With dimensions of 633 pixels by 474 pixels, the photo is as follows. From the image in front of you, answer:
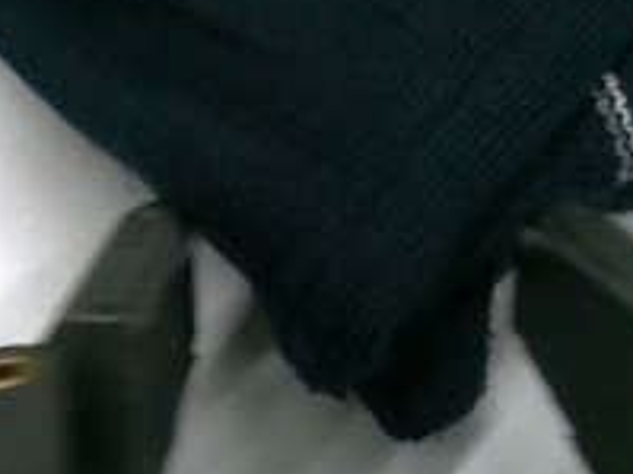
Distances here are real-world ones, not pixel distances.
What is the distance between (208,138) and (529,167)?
44mm

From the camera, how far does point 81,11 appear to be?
0.104 m

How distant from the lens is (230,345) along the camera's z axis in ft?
0.406

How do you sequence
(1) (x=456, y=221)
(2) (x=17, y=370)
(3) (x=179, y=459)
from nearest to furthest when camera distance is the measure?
(2) (x=17, y=370), (1) (x=456, y=221), (3) (x=179, y=459)

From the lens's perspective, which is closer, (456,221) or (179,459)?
(456,221)

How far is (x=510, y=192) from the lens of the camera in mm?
95

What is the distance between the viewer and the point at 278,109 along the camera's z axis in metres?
0.093

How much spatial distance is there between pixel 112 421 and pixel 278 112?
45mm

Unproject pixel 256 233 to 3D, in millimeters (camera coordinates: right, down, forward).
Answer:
(-8, 0, 89)

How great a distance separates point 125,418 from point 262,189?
33mm

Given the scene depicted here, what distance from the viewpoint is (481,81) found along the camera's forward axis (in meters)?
0.094

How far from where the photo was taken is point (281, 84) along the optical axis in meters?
0.094

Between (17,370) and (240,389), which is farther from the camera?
(240,389)

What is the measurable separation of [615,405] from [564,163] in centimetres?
3.8

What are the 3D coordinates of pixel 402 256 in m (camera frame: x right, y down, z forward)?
(0.010, 0.002, 0.085)

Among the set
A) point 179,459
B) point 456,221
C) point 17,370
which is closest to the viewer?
point 17,370

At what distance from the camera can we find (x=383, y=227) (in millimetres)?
86

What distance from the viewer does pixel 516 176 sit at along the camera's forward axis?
9.5 cm

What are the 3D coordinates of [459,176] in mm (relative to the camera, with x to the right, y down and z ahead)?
(18, -8, 89)

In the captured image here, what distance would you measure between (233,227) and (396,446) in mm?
49

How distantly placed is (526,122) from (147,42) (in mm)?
55

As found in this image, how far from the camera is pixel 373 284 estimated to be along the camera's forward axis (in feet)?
0.277

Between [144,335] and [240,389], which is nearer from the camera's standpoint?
[144,335]
